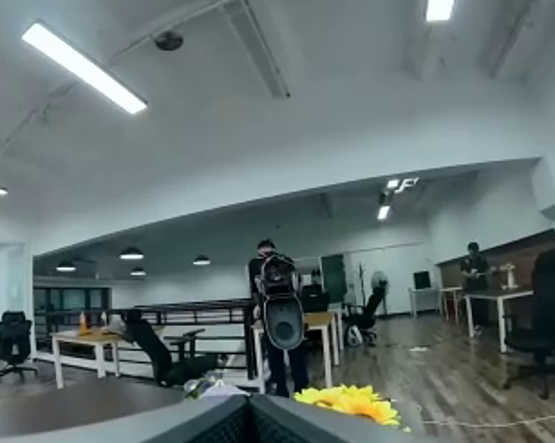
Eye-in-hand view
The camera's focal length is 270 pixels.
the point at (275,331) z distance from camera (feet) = 6.5
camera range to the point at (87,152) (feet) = 12.4
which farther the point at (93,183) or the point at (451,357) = point at (93,183)
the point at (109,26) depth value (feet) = 6.6
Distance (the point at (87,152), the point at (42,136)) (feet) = 2.5
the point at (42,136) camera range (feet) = 10.3
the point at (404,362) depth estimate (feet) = 9.8
